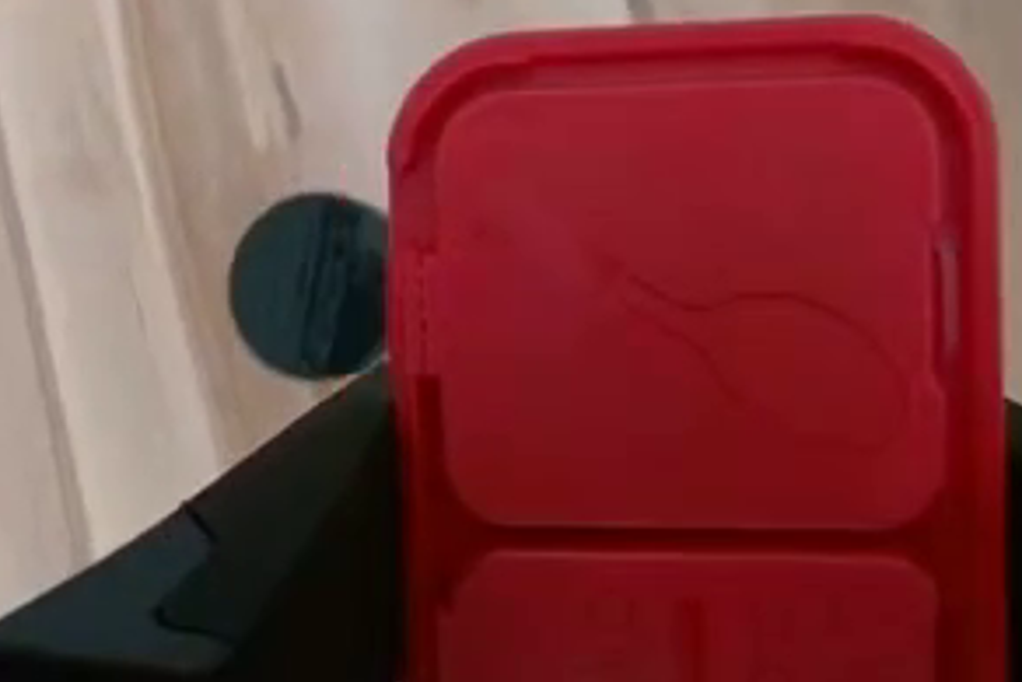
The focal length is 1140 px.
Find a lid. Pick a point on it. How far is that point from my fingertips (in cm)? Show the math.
Where the fingertips would meet: at (684, 426), depth ≈ 10.9 cm
Lid: at (691, 313), depth ≈ 8.5 cm
Ahead = object depth - fingertip depth = 8.5 - 10.9 = -2.4 cm
Right of the fingertips ≈ -0.2 cm
Down from the fingertips ≈ -1.2 cm
Distance = √(ahead² + right² + down²) = √((-2.4)² + (-0.2)² + (-1.2)²) = 2.7 cm
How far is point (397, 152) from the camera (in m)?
0.090
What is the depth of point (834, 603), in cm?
8.4
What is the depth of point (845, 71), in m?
0.086
